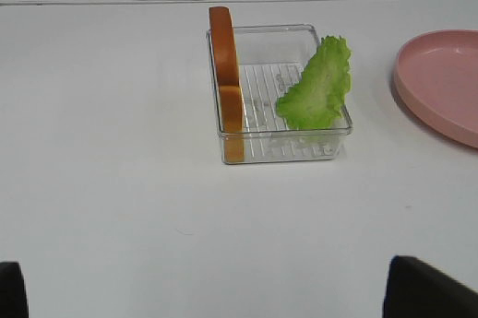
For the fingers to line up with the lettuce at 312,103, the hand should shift 12.8 centimetres to the right.
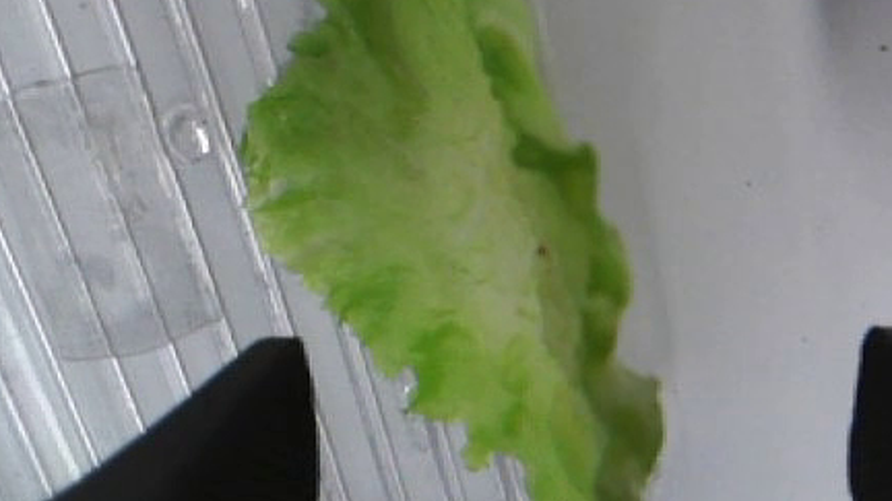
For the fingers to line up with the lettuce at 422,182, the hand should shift 2.5 centimetres to the left.
